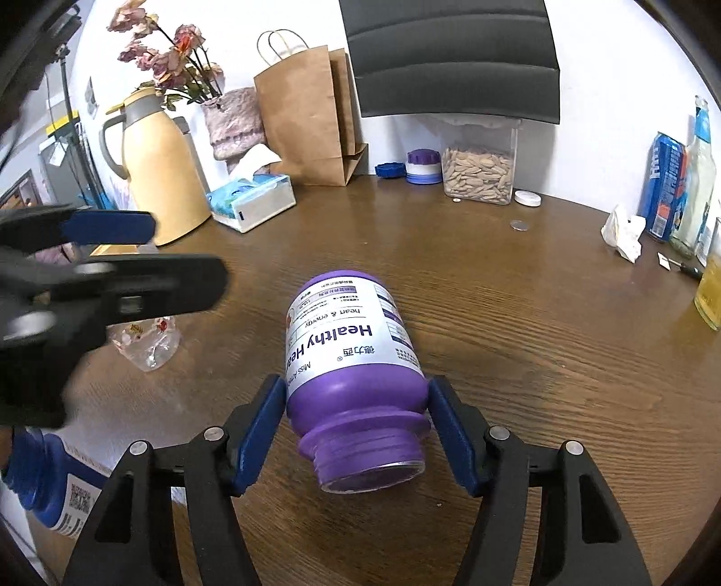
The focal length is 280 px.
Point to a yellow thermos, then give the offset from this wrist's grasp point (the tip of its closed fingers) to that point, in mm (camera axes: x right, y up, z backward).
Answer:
[157, 171], offset (-347, 269, -215)

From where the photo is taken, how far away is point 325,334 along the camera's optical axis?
0.111 meters

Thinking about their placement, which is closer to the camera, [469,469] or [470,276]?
[469,469]

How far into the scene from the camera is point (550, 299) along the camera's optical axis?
187mm

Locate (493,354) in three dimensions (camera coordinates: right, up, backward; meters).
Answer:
(0.088, -0.032, -0.163)

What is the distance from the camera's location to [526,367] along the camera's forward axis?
5.90 inches

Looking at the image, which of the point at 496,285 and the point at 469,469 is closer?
the point at 469,469

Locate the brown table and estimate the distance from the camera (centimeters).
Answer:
[517,338], 16.7 centimeters

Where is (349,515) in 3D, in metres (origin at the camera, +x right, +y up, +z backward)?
(-0.004, -0.102, -0.107)

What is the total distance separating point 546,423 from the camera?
12.0cm

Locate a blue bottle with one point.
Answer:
(50, 487)

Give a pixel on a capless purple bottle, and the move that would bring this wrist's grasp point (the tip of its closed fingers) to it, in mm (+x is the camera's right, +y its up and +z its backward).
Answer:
(346, 342), offset (-5, 22, 23)

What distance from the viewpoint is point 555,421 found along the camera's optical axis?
119mm

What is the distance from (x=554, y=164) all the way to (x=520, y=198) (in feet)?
0.345

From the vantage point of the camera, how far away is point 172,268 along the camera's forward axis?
0.223 feet

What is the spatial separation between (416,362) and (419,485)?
6.5cm

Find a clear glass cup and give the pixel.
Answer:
(147, 342)

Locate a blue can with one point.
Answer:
(666,189)

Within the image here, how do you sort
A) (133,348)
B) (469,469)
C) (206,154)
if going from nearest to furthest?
(469,469) → (133,348) → (206,154)

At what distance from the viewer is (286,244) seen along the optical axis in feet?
1.034

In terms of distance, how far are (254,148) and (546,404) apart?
0.474 meters

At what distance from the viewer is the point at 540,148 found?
304 mm

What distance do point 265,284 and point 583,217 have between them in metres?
0.424
